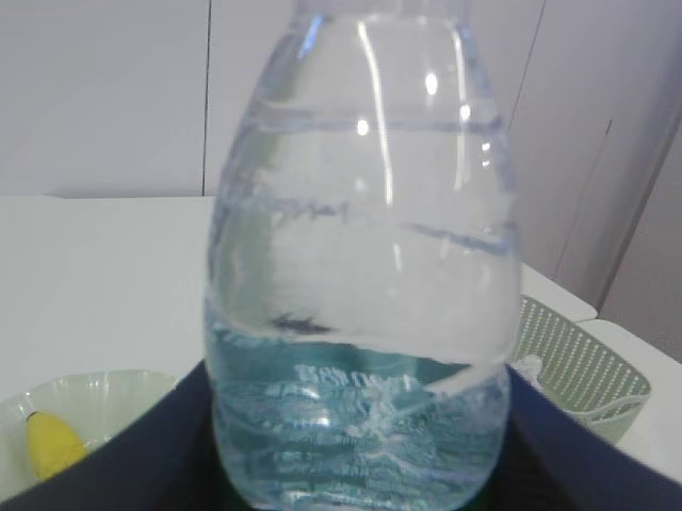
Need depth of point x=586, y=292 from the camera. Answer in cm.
About 173.6 cm
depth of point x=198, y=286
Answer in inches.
About 29.1 in
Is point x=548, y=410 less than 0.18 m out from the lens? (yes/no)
Yes
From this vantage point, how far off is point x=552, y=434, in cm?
About 7.9 cm
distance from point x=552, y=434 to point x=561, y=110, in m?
About 1.428 m
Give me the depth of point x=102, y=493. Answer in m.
About 0.064 m
